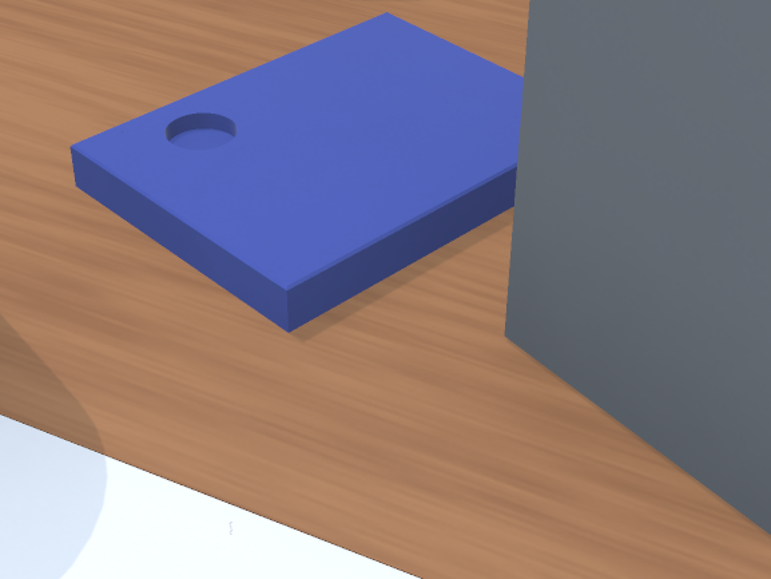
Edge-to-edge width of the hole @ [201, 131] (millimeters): 14
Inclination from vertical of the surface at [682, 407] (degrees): 0
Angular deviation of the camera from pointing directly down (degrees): 53
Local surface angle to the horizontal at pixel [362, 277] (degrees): 90
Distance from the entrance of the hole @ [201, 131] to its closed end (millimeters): 4
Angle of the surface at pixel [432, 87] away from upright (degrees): 90
